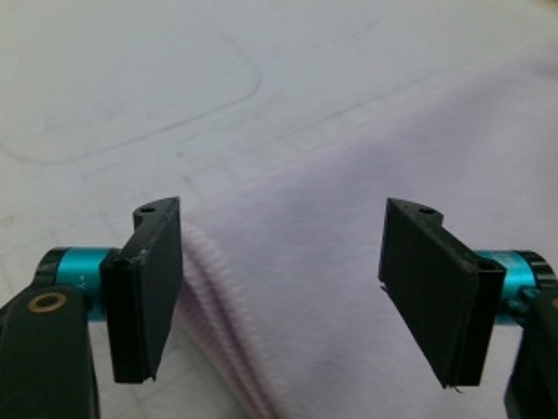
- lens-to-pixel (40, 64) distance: 201 mm
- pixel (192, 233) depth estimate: 140 mm
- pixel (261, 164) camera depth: 190 mm
